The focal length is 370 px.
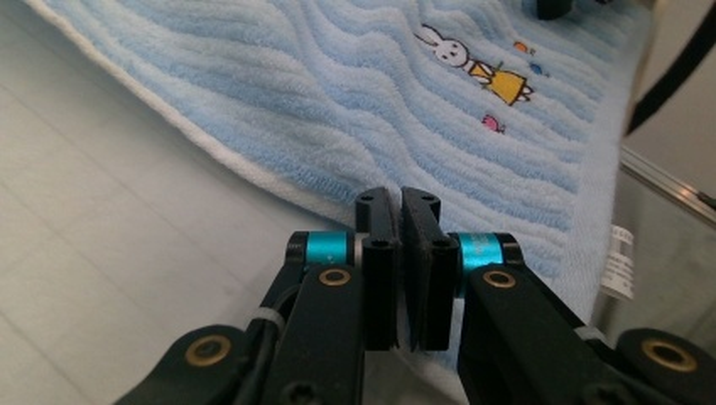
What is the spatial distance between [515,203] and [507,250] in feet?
0.14

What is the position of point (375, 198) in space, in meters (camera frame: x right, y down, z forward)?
(0.005, -0.001, 0.094)

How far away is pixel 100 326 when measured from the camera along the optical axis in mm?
86

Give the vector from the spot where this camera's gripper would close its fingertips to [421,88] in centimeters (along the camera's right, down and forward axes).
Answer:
(1.6, -5.3, 3.8)

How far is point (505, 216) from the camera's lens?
112 mm

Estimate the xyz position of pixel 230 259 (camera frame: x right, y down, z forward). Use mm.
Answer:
(-35, 16, 101)

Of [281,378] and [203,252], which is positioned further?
[203,252]

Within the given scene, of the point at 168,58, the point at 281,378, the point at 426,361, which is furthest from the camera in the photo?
the point at 168,58

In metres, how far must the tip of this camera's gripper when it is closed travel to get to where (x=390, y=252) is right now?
0.04

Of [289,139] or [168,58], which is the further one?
[168,58]

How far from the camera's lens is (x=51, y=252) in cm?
9.3

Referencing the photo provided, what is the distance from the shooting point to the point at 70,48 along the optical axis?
0.422ft

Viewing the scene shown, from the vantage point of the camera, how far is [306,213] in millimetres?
96

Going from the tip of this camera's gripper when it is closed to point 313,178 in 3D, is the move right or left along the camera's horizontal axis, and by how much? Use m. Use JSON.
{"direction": "left", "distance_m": 0.022}

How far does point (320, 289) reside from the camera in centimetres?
6.7

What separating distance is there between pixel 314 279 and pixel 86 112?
0.10 m

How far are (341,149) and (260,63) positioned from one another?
0.04 meters

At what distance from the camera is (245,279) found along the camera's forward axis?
10.1cm

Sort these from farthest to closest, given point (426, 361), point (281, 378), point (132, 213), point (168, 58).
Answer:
point (168, 58) > point (132, 213) > point (426, 361) > point (281, 378)

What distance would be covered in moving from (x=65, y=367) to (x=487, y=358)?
9.1 cm

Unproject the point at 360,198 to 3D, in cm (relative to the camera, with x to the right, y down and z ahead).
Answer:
(0.1, -0.1, 9.4)

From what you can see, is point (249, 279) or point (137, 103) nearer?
point (249, 279)

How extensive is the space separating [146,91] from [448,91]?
0.374ft

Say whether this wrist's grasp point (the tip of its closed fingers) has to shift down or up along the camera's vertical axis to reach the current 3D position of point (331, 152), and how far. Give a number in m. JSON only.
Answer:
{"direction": "up", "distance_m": 0.020}

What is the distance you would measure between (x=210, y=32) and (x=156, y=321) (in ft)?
0.31

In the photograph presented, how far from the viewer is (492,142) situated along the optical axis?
0.449ft

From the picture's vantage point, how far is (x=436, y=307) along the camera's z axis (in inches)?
3.04
